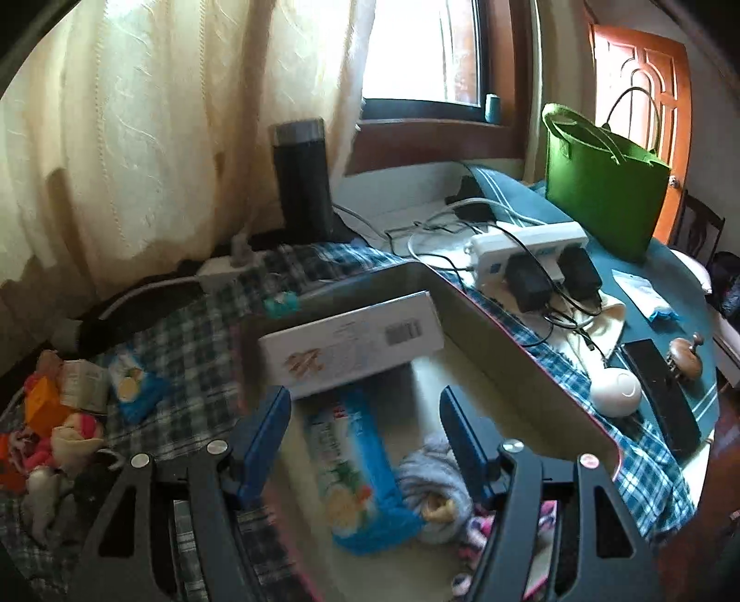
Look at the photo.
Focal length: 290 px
The camera defines the axes x right, y up, z backward. What's the position of the grey sock relative to it in metres?
(0.038, -0.086, -0.132)
Give the 3D coordinates of the blue snack packet relative to the camera origin, in metres, with the axis convention x right, y up, z backward.
(-0.001, -0.087, -0.137)
